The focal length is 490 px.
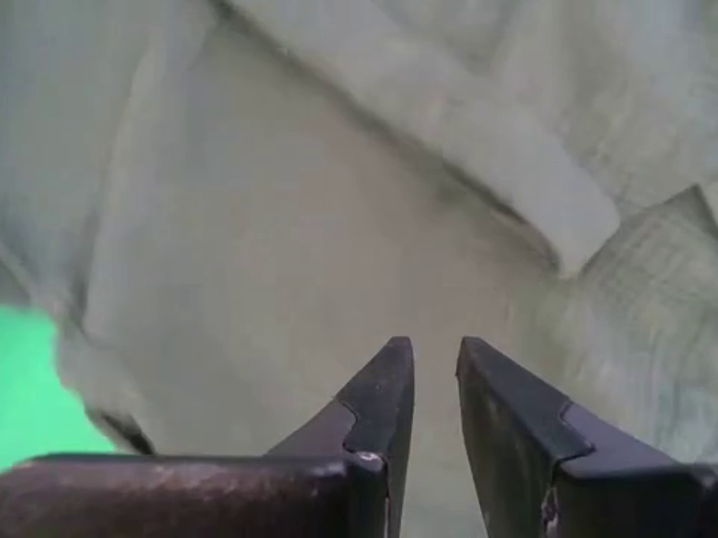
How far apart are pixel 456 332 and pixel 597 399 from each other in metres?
0.059

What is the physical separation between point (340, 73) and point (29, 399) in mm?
204

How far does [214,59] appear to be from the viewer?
21.2 cm

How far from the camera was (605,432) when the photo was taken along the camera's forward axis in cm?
6.2

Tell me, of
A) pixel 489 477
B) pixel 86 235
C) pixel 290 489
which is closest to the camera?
pixel 290 489

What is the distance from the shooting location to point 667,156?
0.183 m

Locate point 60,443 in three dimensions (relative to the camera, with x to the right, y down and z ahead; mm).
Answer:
(-137, 80, 224)

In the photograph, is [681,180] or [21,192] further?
[21,192]

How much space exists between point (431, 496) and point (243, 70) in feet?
0.652

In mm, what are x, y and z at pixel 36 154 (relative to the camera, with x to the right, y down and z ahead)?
(-145, -52, 222)

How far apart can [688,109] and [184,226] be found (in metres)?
0.209

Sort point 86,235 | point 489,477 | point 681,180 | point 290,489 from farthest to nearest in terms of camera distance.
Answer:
1. point 86,235
2. point 681,180
3. point 489,477
4. point 290,489

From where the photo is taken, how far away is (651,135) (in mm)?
185

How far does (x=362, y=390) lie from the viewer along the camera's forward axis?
7.6cm

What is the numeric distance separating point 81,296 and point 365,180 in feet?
0.454

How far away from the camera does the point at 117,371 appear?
0.685 feet

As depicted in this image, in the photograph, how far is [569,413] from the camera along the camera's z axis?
6.8 cm

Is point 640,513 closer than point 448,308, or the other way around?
point 640,513

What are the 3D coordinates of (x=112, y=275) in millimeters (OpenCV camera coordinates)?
(-108, 3, 215)

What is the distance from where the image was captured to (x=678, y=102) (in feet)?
0.603

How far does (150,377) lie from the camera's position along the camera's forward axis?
0.685ft

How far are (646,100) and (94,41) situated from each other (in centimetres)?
23.6

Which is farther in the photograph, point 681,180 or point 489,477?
point 681,180
